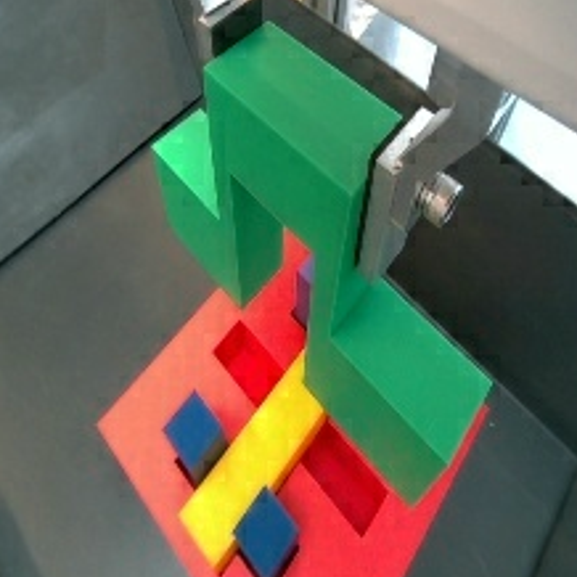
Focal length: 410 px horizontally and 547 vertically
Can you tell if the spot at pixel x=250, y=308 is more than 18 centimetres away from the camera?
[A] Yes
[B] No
[A] Yes
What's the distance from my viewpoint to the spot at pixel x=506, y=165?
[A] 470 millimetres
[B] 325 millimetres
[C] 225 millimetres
[B] 325 millimetres
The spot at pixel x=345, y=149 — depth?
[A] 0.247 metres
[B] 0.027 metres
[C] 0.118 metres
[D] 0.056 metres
[C] 0.118 metres
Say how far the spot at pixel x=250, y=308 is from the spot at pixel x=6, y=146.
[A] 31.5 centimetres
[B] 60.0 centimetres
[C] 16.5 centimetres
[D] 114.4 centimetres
[A] 31.5 centimetres
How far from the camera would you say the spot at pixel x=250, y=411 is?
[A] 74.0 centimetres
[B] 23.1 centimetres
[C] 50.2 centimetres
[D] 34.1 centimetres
[D] 34.1 centimetres
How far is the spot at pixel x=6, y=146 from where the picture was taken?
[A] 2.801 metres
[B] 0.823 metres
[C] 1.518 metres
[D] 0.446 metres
[D] 0.446 metres
